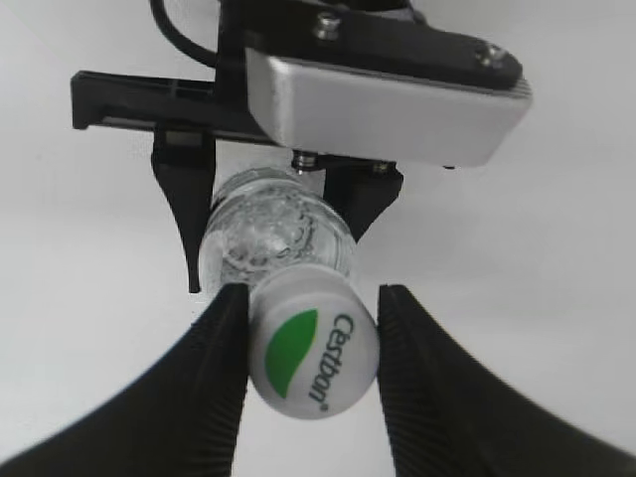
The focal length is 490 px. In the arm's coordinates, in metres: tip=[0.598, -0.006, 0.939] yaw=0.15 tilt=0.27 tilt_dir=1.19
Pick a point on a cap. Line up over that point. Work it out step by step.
Cap: at (310, 346)
Going straight down, the gripper lands at: (315, 322)
Gap right in the picture ≈ -0.004 m
Gap up in the picture ≈ 0.003 m
Picture right, in the arm's axes = (cos(yaw), sin(yaw)) = (cos(0.15), sin(0.15)) = (0.989, 0.149)
Picture up, in the arm's axes = (-sin(yaw), cos(yaw)) = (-0.149, 0.989)
Move = gap right × picture right + gap up × picture up = -0.004 × (0.989, 0.149) + 0.003 × (-0.149, 0.989) = (-0.004, 0.002) m
Goal = tip + move = (0.598, -0.006) + (-0.004, 0.002) = (0.594, -0.004) m
Distance to move = √((-0.004)² + 0.002²) = 0.004 m
Lined up already (within 0.02 m)? 0.004 < 0.02, so yes
